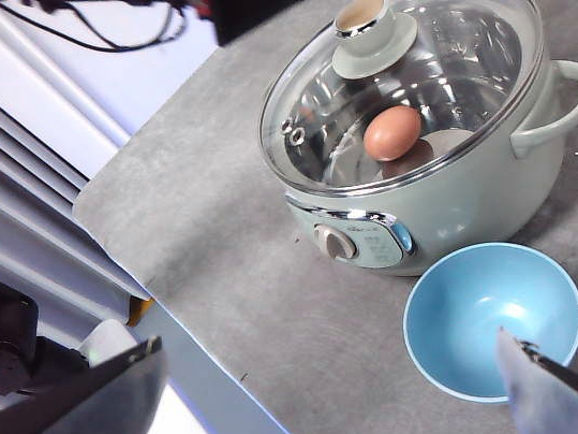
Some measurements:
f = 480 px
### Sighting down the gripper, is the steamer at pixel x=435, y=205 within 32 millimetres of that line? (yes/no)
No

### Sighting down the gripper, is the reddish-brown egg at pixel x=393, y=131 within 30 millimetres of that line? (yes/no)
No

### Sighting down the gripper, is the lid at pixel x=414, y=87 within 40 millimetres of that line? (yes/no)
No

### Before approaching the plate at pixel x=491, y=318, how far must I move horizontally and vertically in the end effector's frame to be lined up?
Right 12.2 centimetres; down 11.1 centimetres

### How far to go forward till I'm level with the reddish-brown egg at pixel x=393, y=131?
About 33.3 centimetres

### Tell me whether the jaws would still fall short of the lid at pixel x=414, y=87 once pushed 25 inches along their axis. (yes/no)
No

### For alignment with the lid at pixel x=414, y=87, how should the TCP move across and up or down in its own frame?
Right 7.8 centimetres; up 5.4 centimetres

